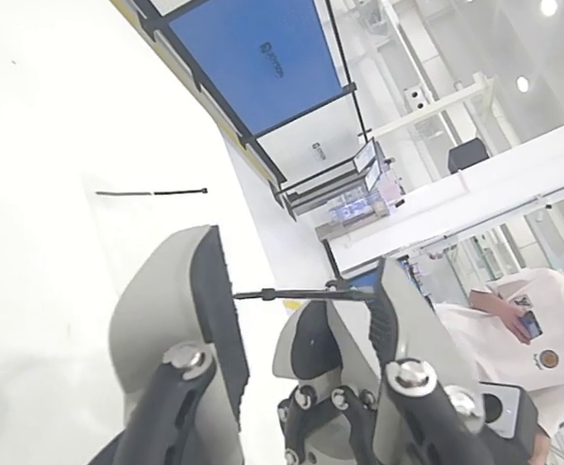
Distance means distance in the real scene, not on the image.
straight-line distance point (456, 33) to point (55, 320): 5.6 meters
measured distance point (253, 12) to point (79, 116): 2.1 meters
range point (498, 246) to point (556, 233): 0.5 meters
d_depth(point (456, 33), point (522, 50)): 0.6 meters
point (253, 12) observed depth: 2.2 meters
